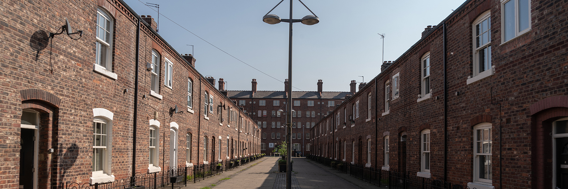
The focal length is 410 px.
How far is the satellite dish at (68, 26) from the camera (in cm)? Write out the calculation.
Opposite edges: (65, 17), (70, 34)
Real span ≈ 38.6 cm
Span in the image = √((70 - 65)² + (34 - 17)²) = 18 px
Distance from the camera = focal length · real span / span in the image = 410 · 38.6 / 18 = 879.2 cm
